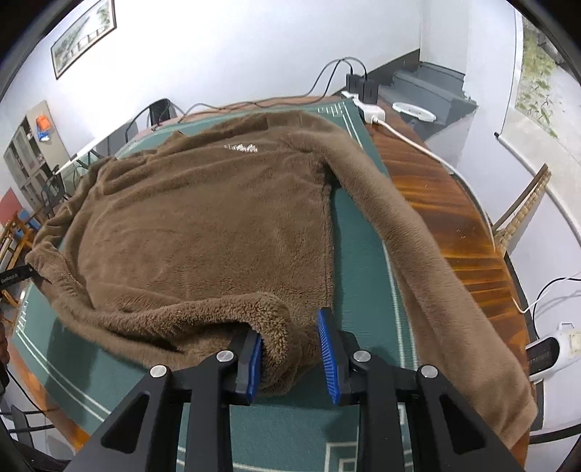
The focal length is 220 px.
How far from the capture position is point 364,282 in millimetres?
201

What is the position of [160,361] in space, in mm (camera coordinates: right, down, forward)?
(-106, 83, 140)

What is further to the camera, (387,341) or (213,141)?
(213,141)

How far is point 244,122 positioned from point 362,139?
239 mm

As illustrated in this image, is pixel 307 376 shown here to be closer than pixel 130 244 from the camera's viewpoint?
Yes

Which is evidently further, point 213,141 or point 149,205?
point 213,141

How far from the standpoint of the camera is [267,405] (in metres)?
0.143

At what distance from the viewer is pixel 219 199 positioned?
26.5 cm

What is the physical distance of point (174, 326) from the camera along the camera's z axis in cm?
13.0

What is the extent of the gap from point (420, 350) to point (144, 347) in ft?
0.754

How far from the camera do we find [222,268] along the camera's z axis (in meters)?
0.206

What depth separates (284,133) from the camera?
0.335 metres

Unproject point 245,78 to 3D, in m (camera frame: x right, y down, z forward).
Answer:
(-0.424, -1.554, 1.467)

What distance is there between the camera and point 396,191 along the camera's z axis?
20.4 centimetres

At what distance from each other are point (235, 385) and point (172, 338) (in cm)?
9.9

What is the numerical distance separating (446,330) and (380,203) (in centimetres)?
12.6

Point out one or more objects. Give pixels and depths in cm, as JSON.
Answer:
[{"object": "green mat", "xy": [367, 261], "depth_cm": 21.3}, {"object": "white power strip", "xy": [370, 110], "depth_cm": 43.2}]

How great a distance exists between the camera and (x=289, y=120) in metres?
0.358
